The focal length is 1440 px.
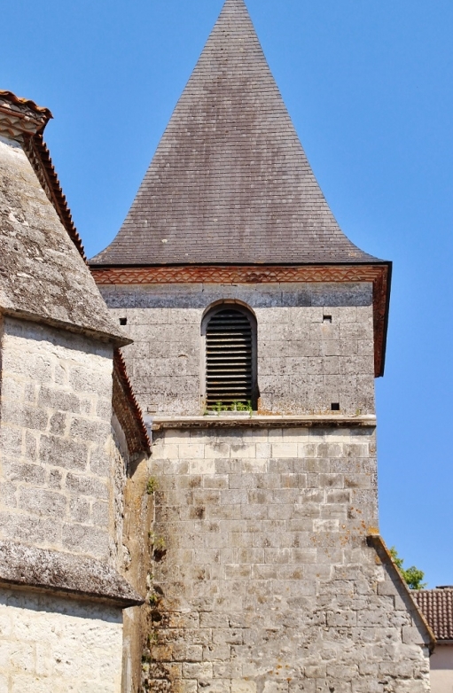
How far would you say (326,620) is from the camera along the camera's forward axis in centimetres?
1494

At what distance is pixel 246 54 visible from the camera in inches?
776

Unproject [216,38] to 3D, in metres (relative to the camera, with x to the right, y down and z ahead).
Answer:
(-0.13, -4.26, 19.94)

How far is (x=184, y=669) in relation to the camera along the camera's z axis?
49.0 feet

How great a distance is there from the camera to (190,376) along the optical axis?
16.3 metres

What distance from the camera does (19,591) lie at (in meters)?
6.49

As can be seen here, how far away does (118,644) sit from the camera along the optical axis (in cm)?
699

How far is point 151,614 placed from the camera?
1520 centimetres

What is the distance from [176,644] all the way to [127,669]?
3.80 ft

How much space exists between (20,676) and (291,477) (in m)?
9.40

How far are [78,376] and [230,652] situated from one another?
8335mm

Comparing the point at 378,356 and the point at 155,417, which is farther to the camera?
the point at 378,356

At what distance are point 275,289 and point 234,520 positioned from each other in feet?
9.45

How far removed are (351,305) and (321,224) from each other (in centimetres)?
143

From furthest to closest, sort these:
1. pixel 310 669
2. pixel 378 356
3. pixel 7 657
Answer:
pixel 378 356 > pixel 310 669 > pixel 7 657

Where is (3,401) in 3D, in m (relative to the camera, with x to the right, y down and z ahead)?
(-1.05, 0.26, 6.81)

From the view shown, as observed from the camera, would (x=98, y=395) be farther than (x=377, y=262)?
No

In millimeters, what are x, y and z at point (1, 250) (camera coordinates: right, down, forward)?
(-1134, -485, 7288)

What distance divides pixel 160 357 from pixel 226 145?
3.57 m

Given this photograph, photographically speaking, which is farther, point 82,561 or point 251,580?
point 251,580

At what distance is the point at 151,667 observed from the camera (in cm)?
1501

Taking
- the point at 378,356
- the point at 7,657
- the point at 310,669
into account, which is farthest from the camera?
the point at 378,356

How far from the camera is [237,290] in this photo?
16.8 m
